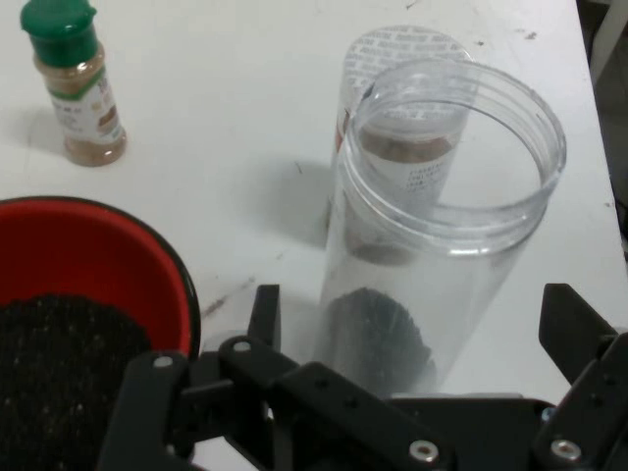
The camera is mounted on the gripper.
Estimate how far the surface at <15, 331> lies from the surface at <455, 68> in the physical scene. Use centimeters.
about 23.4 cm
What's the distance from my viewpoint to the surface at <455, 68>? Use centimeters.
about 18.3 cm
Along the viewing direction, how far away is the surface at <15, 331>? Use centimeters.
about 28.6 cm
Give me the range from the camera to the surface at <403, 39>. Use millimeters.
about 287 mm
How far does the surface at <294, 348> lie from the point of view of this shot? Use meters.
about 0.319 m
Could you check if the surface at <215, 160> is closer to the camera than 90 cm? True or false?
true
